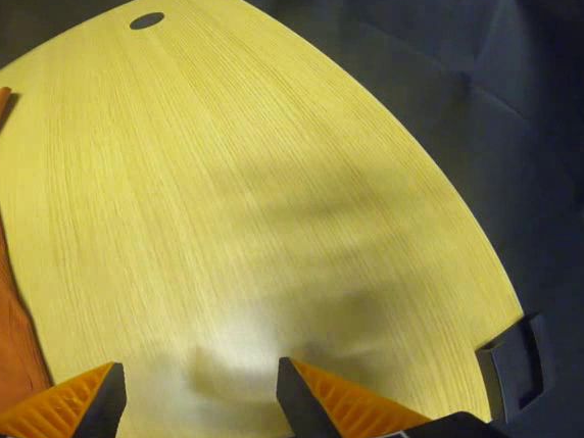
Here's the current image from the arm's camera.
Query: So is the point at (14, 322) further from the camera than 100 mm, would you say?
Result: Yep.
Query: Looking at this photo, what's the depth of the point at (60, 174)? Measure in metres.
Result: About 0.249 m from the camera.
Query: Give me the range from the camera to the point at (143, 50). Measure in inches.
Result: Close to 13.0 in.
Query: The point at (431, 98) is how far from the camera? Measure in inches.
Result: Estimated at 21.5 in.
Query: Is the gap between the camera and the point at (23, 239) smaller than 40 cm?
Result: Yep.
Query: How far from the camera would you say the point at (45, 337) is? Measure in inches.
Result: Maybe 7.2 in.
